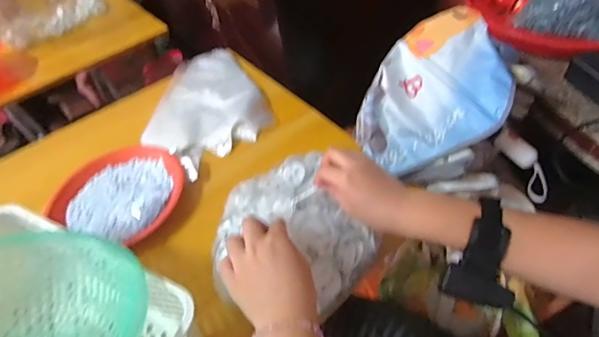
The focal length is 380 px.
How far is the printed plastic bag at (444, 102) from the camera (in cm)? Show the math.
Endpoints: (355, 140), (506, 64)
Physical size ≈ 25.7 cm
Apparent size = √((506 - 355)² + (140 - 64)²) = 169 px
Depth = focal length · physical size / apparent size = 380 · 25.7 / 169 = 57.8 cm
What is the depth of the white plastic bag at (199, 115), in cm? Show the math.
Endpoints: (141, 143), (239, 65)
Physical size ≈ 24.0 cm
Apparent size = √((239 - 141)² + (143 - 65)²) = 125 px
Depth = focal length · physical size / apparent size = 380 · 24.0 / 125 = 73.0 cm
